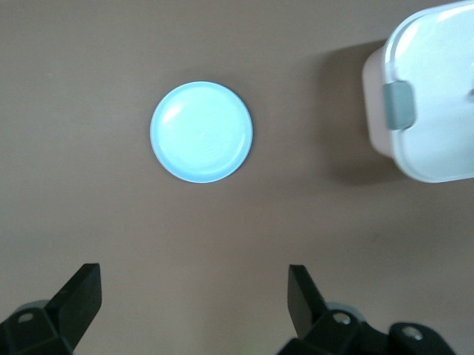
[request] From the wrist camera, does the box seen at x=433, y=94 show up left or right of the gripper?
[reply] That's right.
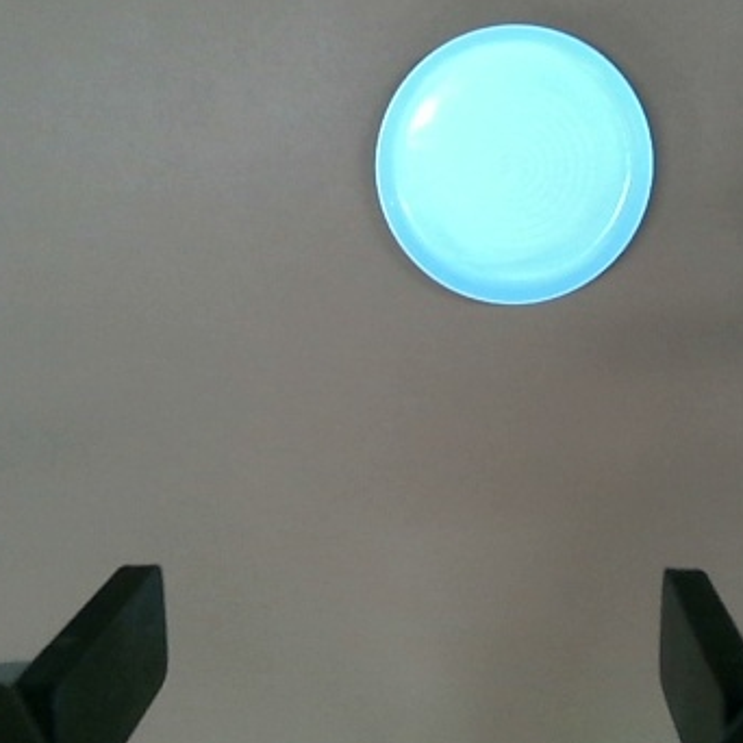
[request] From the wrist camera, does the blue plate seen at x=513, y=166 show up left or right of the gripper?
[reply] That's right.
